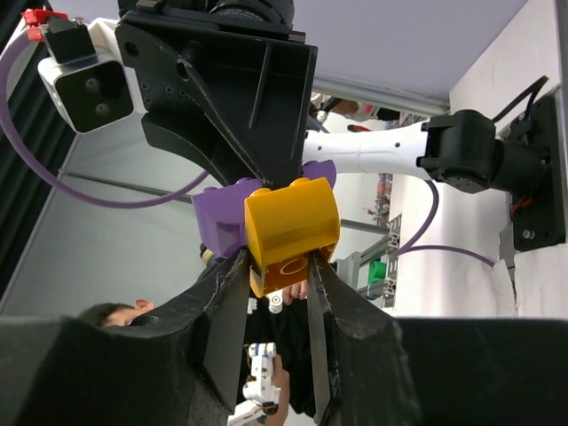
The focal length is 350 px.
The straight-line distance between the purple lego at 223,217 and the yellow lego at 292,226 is 3 cm.
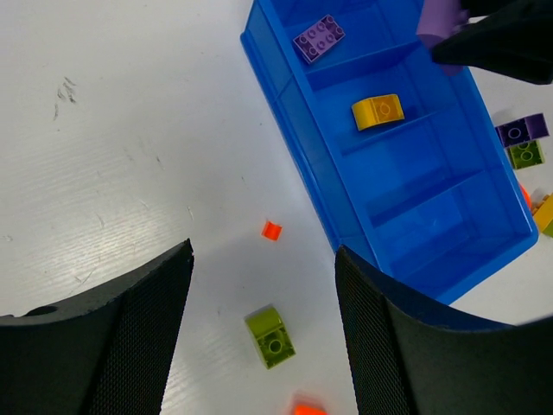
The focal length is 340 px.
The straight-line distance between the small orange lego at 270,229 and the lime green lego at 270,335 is 11 cm.
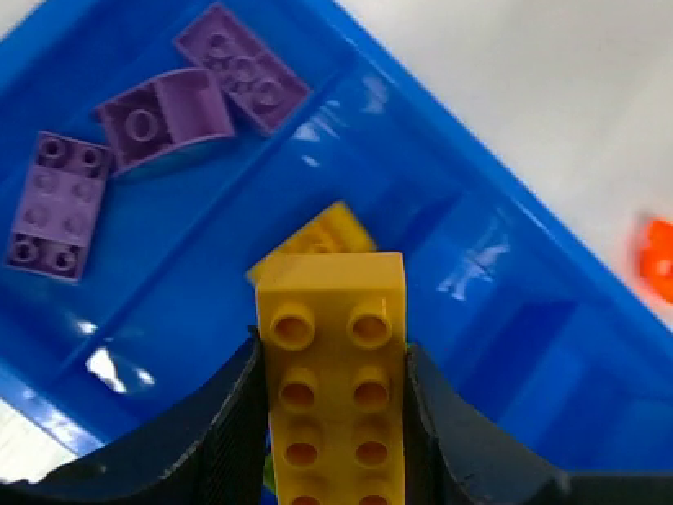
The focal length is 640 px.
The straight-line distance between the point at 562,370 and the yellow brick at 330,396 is 27 cm.
